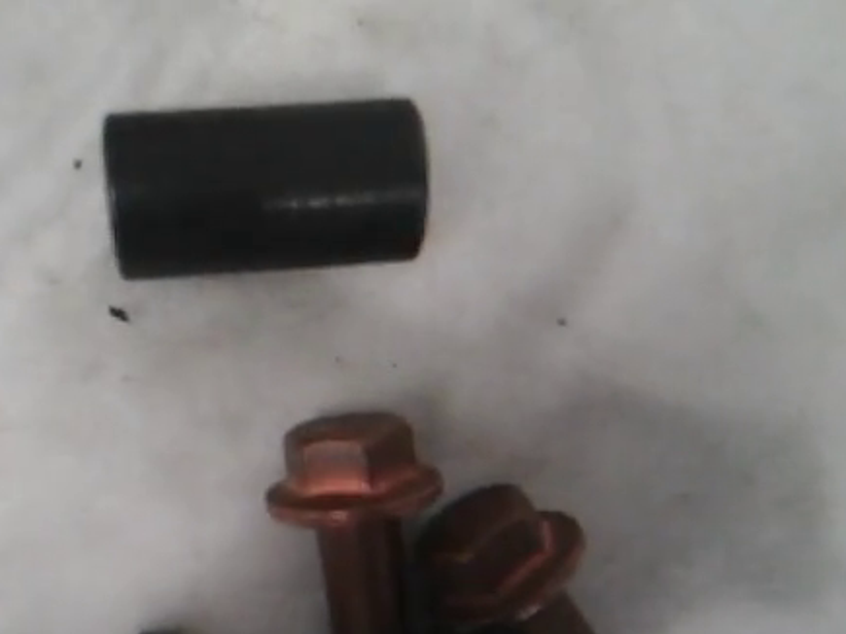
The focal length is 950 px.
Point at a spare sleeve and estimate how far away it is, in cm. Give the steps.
Position in the image: (267, 189)
Edges: (109, 197), (426, 179)
Apparent span = √((426 - 109)² + (197 - 179)²) = 318 px
Actual span ≈ 3.4 cm
Distance from the camera = focal length · actual span / apparent span = 950 · 3.4 / 318 = 10.2 cm
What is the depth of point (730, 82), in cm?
12.0
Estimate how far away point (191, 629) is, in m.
0.121
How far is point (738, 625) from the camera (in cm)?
12.9
